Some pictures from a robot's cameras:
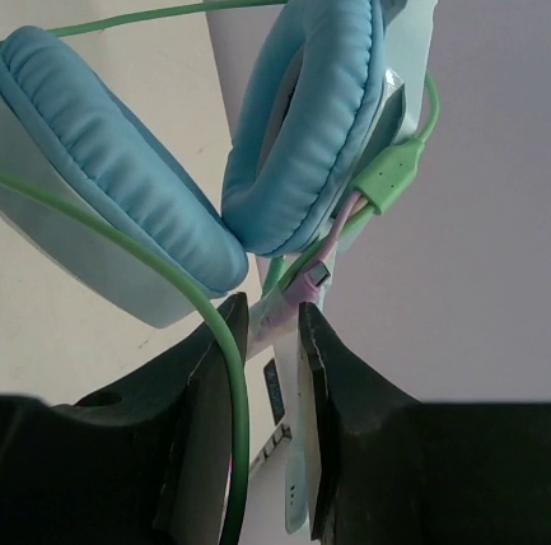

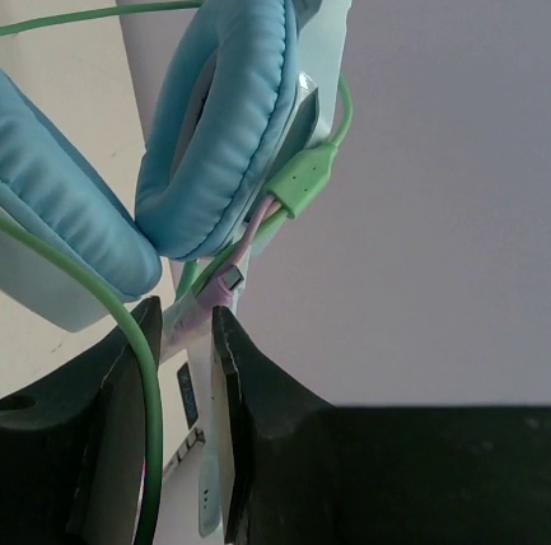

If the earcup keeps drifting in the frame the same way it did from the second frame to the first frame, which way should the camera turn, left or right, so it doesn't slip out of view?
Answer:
Right.
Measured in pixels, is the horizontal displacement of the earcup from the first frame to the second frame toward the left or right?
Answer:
Left.
